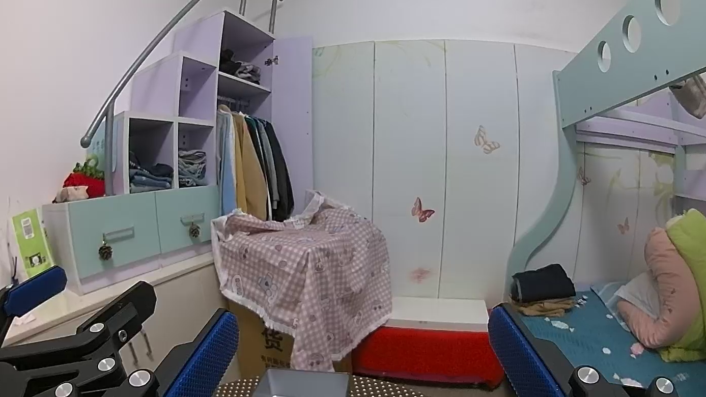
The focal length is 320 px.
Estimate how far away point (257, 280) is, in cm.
113.8
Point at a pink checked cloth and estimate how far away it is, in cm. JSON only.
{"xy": [315, 277], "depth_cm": 108.3}
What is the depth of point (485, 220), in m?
1.587
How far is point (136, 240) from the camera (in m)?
0.909
